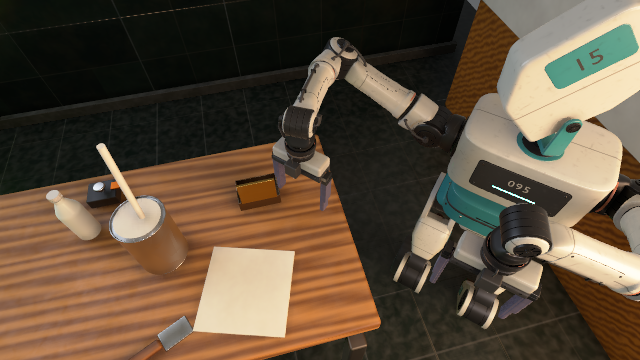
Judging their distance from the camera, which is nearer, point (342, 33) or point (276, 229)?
point (276, 229)

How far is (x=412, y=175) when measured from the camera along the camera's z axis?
2234 millimetres

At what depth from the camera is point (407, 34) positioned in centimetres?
277.3

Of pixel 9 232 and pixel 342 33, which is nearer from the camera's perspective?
pixel 9 232

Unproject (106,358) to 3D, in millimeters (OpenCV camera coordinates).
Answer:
(-532, 445, 940)

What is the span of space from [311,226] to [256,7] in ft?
5.68

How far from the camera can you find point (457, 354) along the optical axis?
1.66 meters

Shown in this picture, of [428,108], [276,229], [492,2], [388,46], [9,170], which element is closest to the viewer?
[428,108]

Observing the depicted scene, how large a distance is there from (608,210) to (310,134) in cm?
71.1

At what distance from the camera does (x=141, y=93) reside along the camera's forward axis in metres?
2.57

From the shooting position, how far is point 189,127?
2.49m

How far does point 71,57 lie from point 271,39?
4.026ft

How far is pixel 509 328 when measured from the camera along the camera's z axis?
171.7cm

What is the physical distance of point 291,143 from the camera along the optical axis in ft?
2.62

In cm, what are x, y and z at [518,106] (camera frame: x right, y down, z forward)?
(38.0, -14.1, 72.1)

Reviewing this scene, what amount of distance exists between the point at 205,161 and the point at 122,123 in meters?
1.55

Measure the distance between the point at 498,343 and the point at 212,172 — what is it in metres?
1.44

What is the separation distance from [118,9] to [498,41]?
2085mm

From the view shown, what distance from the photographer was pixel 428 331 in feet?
5.62

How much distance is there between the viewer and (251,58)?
8.561 feet

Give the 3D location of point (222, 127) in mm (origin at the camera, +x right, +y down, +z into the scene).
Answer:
(-642, -346, 2483)

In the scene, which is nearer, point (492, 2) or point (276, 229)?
point (276, 229)

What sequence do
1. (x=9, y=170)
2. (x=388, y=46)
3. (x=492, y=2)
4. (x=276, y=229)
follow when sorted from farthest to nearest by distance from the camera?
1. (x=388, y=46)
2. (x=9, y=170)
3. (x=492, y=2)
4. (x=276, y=229)
